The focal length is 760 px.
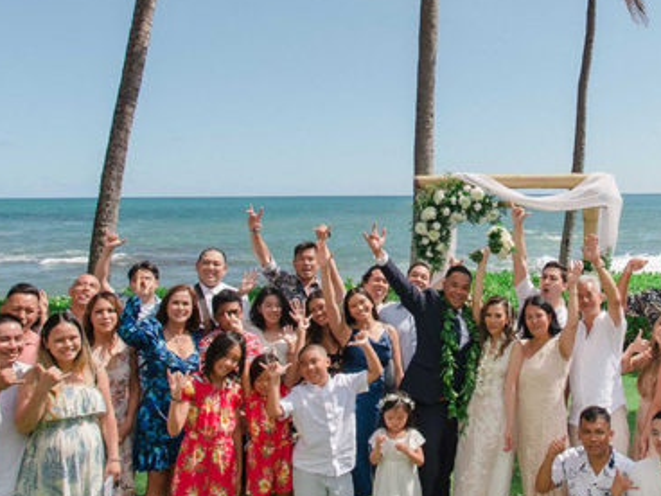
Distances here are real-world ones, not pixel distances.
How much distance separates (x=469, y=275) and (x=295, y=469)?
1.93 metres

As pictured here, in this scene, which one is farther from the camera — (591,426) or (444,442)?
(444,442)

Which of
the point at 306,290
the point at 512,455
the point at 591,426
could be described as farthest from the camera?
the point at 306,290

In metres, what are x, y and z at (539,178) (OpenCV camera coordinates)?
(2.45, -0.79, 8.38)

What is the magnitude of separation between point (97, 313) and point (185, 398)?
0.84 m

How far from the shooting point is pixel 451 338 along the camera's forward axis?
590 centimetres

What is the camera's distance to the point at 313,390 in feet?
18.4

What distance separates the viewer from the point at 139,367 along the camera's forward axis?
6189 millimetres

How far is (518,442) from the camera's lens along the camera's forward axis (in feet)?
18.8

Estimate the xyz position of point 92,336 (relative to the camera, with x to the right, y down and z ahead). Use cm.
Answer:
(-160, 60, 587)

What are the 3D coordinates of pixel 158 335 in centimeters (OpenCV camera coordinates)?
(-118, 62, 600)

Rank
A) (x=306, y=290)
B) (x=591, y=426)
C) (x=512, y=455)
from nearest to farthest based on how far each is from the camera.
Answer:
(x=591, y=426) < (x=512, y=455) < (x=306, y=290)

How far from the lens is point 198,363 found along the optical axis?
19.2 feet

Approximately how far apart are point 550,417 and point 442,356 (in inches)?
36.6

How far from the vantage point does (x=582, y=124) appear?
52.2 ft

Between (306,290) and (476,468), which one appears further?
(306,290)

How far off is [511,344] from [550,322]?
0.37 metres

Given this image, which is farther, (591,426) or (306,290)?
(306,290)

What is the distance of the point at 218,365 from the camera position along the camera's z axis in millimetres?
5557

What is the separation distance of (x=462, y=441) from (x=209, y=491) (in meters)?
1.83

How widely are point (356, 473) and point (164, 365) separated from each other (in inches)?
65.3

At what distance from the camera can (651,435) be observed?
5004 millimetres

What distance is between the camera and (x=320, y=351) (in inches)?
220
